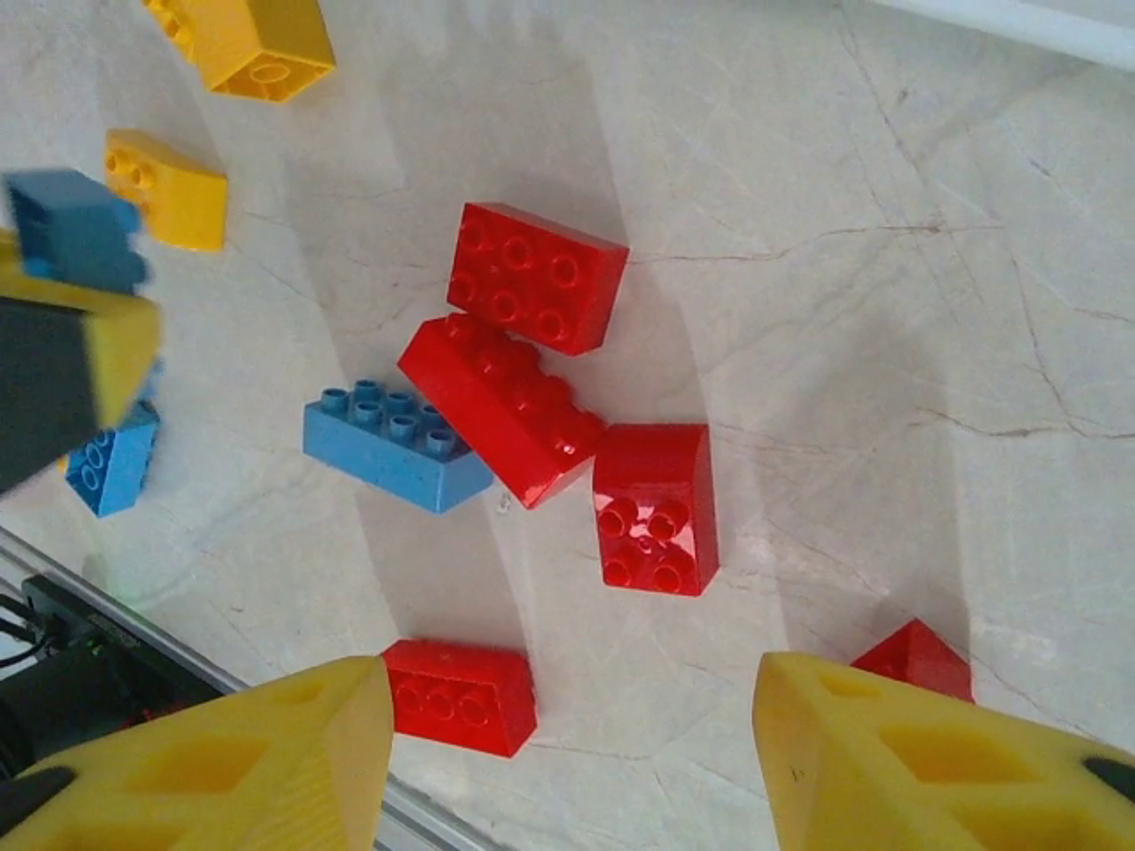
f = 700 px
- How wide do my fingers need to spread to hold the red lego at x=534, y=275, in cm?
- 3.3 centimeters
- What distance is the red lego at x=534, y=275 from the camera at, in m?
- 0.200 meters
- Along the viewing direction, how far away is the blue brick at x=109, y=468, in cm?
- 33.9 centimeters
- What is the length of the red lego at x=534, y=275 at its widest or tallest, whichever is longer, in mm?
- 50 millimeters
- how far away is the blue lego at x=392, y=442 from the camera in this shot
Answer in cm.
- 23.1 centimeters
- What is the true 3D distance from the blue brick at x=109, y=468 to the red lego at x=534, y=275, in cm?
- 26.3 centimeters
